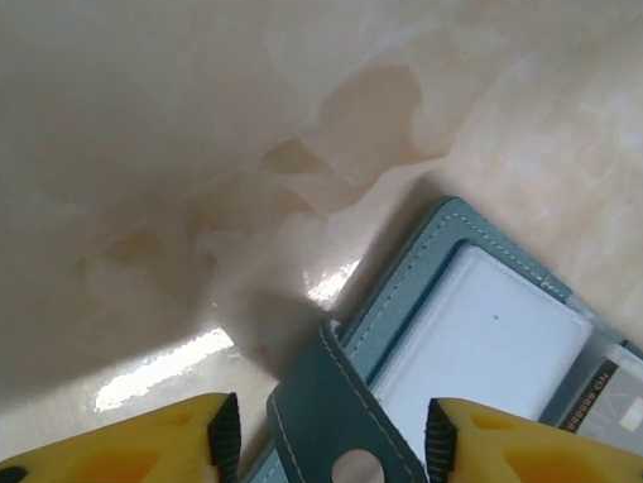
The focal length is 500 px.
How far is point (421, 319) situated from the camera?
0.402ft

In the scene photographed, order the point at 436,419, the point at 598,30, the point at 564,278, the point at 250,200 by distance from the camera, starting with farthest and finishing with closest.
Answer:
1. the point at 564,278
2. the point at 598,30
3. the point at 250,200
4. the point at 436,419

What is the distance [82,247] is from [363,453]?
2.60 inches

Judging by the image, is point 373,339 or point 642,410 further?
point 642,410

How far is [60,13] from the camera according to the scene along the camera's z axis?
0.276 feet

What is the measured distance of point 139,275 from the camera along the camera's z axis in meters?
0.102

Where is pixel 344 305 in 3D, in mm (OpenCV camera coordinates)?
(6, 16, 123)

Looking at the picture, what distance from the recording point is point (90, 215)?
0.095 meters

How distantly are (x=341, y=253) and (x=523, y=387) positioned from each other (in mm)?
72

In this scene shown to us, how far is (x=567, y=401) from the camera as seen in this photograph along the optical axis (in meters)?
0.150

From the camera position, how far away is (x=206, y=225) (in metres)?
0.104

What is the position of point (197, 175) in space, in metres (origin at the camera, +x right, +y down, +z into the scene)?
(-0.025, -0.013, 0.101)

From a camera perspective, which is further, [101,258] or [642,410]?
[642,410]

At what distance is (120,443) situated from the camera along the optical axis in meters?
0.072

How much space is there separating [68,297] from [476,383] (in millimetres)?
104

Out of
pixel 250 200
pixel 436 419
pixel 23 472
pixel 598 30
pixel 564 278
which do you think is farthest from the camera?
pixel 564 278

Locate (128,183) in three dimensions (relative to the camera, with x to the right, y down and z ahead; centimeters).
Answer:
(-3.7, -1.1, 9.6)

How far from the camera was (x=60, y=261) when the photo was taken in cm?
9.6

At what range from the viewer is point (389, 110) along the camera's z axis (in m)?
0.112

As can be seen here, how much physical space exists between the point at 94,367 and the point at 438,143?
0.303ft

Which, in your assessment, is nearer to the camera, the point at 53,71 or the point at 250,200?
the point at 53,71

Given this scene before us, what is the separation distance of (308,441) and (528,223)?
0.086 m
